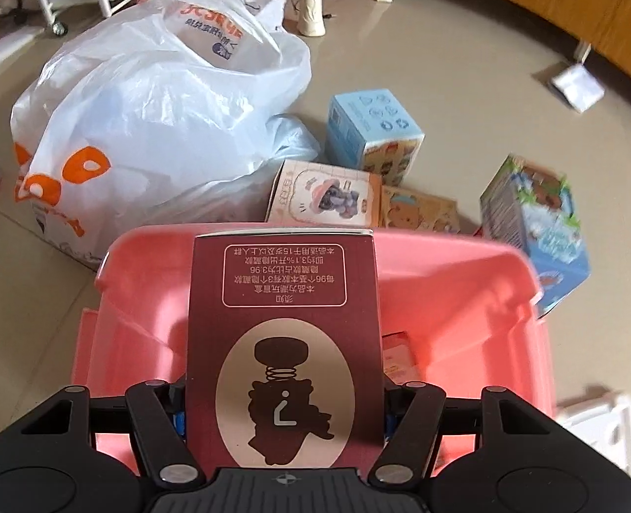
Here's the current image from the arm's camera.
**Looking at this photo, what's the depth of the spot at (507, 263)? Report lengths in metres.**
0.221 m.

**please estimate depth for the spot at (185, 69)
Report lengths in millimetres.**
The depth is 232 mm.

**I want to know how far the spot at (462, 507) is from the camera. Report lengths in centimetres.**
4.7 cm from the camera.

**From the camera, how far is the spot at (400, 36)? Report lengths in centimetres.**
Roughly 64.5 cm.

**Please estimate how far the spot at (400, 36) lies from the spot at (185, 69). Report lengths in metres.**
They're about 0.588 m apart.

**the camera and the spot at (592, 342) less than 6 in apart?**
No

